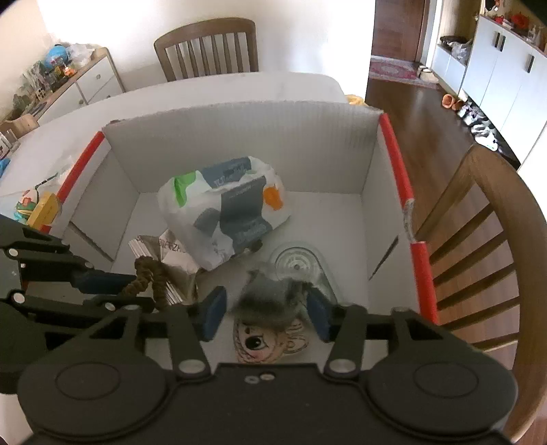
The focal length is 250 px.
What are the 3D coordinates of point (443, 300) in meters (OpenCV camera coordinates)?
(0.363, 0.139, 0.422)

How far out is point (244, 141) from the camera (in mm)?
223

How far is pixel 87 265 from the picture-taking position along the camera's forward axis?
5.63 inches

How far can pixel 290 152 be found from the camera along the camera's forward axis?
0.745 ft

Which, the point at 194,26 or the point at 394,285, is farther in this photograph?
the point at 194,26

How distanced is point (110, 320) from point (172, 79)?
4.055 feet

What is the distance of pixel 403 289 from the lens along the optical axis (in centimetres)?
12.7

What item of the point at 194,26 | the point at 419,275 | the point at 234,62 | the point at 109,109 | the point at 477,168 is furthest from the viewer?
the point at 234,62

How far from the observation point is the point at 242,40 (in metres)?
0.853

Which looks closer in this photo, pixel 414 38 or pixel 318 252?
pixel 318 252

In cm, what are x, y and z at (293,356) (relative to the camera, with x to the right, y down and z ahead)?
(2.0, 9.8, 18.6)

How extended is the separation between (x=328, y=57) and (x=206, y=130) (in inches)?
42.99

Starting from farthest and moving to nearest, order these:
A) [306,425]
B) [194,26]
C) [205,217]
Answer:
1. [194,26]
2. [205,217]
3. [306,425]

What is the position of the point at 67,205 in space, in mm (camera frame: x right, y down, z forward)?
(-180, -25, 175)

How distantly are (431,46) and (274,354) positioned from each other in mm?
3042

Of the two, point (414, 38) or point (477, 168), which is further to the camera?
point (414, 38)

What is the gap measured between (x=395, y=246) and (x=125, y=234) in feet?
0.901

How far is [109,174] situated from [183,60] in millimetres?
1023

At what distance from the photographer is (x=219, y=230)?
0.191 metres

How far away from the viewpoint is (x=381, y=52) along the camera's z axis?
2036 mm

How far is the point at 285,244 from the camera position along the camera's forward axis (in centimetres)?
23.5

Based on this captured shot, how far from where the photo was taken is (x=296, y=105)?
0.186 m

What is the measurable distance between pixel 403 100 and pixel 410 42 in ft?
3.536
